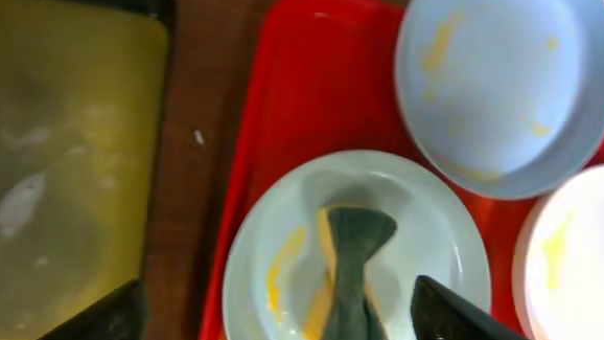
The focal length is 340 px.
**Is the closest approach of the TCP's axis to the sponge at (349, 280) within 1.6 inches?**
no

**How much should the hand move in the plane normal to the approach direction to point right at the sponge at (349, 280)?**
right by 2 inches, down by 3 inches

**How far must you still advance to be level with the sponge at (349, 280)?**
about 4 inches

